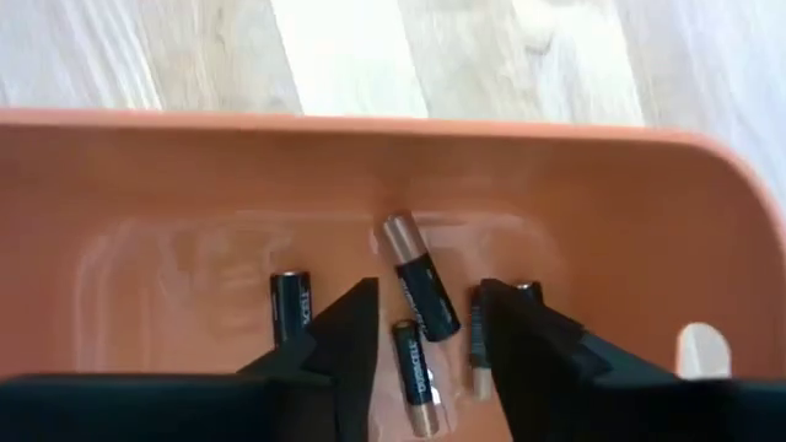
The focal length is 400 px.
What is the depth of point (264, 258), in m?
0.145
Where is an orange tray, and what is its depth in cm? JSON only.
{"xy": [165, 206], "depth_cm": 13.2}
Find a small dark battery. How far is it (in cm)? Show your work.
Location: (290, 283)
Opposite edges: (273, 309), (311, 306)
Apparent size = √((311 - 273)² + (309 - 306)²) = 38 px
True size ≈ 1.3 cm
Depth = focal length × true size / apparent size = 400 × 1.3 / 38 = 13.7 cm
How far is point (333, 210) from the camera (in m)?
0.147
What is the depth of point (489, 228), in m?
0.158
